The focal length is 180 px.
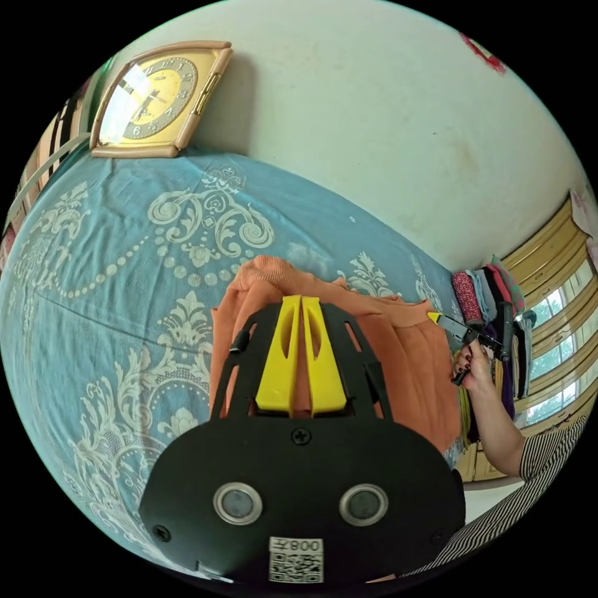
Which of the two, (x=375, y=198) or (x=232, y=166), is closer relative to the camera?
(x=232, y=166)

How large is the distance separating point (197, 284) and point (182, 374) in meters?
0.152

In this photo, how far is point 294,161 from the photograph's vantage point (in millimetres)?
568

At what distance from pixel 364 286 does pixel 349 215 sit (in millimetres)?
348

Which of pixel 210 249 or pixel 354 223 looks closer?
pixel 210 249

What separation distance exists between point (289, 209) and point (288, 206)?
0.015 metres

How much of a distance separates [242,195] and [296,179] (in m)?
0.286

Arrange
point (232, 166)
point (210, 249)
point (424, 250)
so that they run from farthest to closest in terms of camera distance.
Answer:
point (424, 250)
point (232, 166)
point (210, 249)

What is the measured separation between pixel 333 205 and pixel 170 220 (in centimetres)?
56.0

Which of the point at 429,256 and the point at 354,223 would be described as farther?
the point at 429,256

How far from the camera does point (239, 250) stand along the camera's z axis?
0.344 meters

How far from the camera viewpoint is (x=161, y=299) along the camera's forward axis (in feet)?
0.764

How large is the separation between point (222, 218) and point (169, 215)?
0.125 meters

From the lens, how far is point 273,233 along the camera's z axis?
1.337 feet

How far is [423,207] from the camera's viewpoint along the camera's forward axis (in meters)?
0.756

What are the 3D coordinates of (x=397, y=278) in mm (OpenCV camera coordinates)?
(380, -105, 630)

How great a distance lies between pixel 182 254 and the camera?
278mm

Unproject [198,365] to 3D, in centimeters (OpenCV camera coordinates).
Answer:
(-15.5, 9.1, 22.6)

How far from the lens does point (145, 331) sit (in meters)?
0.202

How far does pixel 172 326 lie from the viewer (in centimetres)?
22.8

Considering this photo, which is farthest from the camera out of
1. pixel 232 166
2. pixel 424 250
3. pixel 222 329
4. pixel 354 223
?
pixel 424 250

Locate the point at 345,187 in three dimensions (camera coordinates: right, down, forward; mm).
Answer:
(201, -536, 681)

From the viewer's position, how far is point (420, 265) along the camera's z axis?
0.870m
